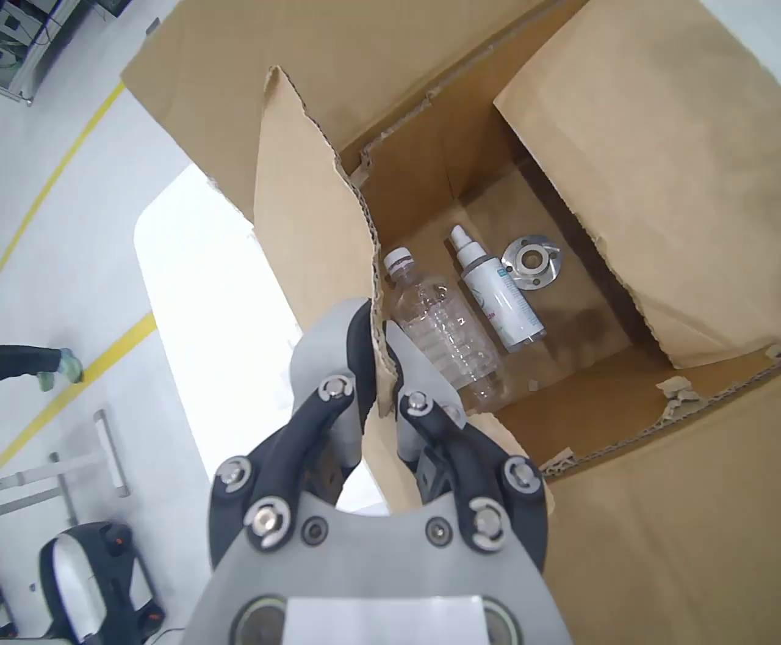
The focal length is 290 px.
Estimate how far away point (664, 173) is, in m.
0.152
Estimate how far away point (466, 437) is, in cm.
7.7
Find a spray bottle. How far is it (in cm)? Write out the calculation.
Location: (498, 296)
Edges: (454, 226), (528, 343)
Size in pixels = sqrt((528 - 454)^2 + (343 - 226)^2) = 138 px
Real size ≈ 14.4 cm
Distance = focal length * real size / size in pixels = 290 * 14.4 / 138 = 30.3 cm
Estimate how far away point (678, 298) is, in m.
0.159
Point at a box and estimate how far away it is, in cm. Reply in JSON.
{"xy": [616, 153], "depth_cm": 16.5}
